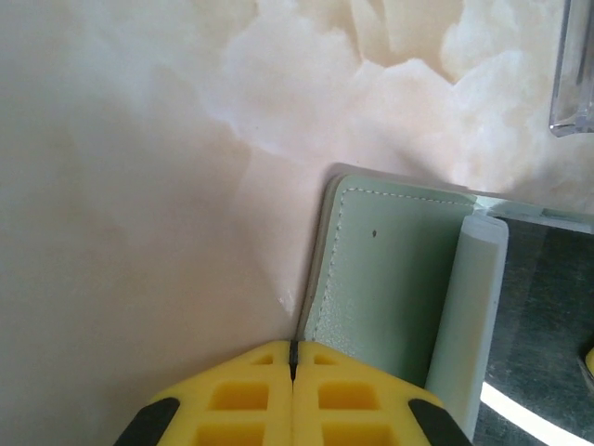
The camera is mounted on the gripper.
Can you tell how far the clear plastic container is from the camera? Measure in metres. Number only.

0.139

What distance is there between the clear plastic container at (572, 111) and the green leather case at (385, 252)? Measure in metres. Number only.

0.105

